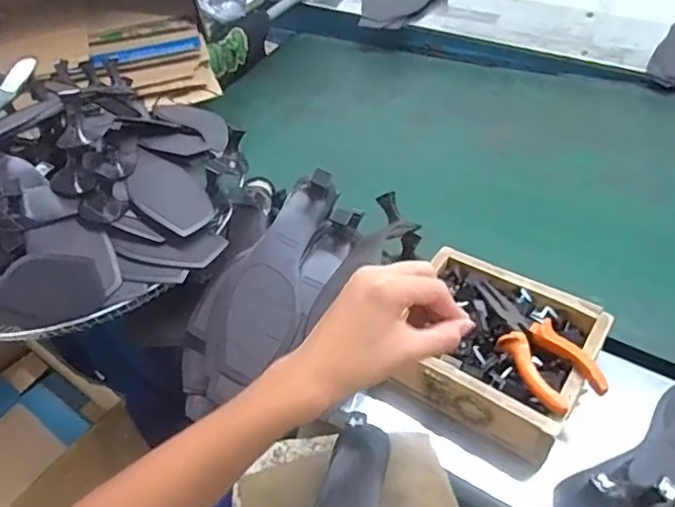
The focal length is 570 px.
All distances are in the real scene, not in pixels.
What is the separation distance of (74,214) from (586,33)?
934mm

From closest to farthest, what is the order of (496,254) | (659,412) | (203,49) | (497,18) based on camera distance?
(659,412), (496,254), (203,49), (497,18)

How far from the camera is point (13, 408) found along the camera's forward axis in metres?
0.837

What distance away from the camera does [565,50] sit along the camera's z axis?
1.027 metres

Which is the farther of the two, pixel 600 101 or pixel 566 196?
pixel 600 101

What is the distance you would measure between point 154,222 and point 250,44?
0.662 m

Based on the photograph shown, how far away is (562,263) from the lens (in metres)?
0.729

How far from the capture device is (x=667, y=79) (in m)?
0.940

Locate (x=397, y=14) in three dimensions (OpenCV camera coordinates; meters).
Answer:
(0.122, -0.487, 1.156)

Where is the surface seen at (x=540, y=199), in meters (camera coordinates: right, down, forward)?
(0.276, -0.073, 0.783)

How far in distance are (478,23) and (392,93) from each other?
23.8 centimetres

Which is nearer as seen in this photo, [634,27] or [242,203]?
[242,203]

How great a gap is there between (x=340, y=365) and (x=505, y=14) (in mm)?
980

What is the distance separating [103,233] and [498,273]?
427 millimetres

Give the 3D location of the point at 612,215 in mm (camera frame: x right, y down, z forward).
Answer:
(358, -50, 749)

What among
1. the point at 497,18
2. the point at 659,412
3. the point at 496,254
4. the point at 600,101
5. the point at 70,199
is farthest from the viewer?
the point at 497,18

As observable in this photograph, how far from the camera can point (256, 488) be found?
0.477 m

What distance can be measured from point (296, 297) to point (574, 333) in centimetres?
27.5

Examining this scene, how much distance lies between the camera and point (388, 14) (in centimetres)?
116.0

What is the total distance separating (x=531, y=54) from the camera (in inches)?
41.46

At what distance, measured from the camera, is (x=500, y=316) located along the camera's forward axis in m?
0.551

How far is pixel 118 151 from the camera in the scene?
651mm

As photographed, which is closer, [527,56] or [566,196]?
[566,196]
